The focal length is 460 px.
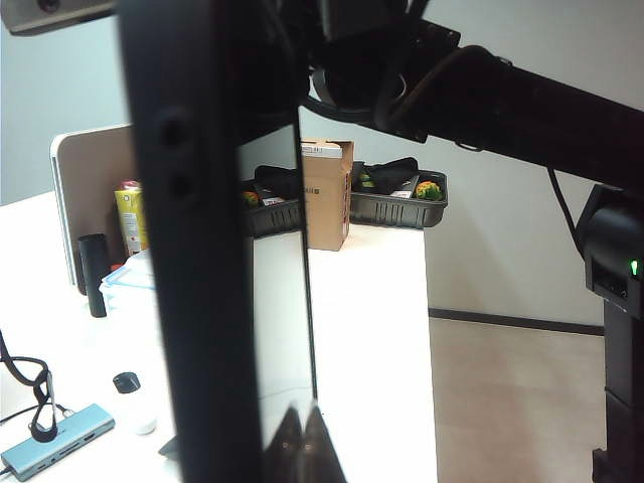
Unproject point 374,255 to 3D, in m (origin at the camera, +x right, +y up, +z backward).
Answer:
(0.125, -0.035, -1.294)

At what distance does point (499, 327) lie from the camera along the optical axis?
2.45 m

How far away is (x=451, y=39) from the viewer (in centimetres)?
24.0

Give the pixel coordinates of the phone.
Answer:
[216, 251]

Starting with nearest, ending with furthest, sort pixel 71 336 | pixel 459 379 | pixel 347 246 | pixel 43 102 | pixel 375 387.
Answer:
1. pixel 375 387
2. pixel 71 336
3. pixel 347 246
4. pixel 459 379
5. pixel 43 102

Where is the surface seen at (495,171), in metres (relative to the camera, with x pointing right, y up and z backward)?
(0.781, 0.337, -2.170)

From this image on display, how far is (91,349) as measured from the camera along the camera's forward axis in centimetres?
79.9

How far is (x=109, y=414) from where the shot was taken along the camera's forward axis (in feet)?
2.07

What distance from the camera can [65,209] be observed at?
842mm

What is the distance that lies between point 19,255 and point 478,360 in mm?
1853

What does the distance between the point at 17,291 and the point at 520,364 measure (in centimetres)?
198.9

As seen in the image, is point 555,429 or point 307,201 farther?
point 555,429

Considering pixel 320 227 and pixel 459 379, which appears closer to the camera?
pixel 320 227

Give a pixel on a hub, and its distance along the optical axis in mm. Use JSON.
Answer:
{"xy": [58, 441], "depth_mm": 582}

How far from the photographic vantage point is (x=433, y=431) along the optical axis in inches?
25.69

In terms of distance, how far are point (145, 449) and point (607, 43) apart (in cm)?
201.6

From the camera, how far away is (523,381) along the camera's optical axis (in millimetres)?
2018

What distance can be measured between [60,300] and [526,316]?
2.16 m

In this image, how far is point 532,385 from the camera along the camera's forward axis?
1989 mm
